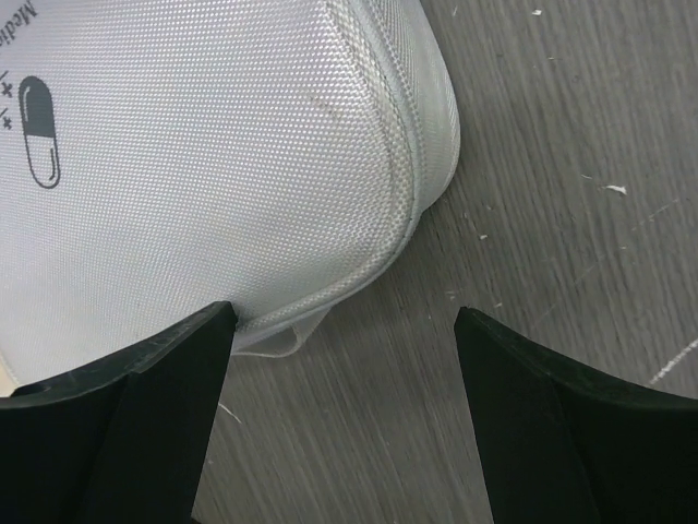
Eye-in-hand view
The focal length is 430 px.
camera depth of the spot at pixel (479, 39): 18.1 cm
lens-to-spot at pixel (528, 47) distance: 17.5 cm
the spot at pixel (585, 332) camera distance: 19.5 cm
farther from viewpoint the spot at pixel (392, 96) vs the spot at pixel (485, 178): the spot at pixel (485, 178)
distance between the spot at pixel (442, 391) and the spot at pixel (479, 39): 17.2 cm
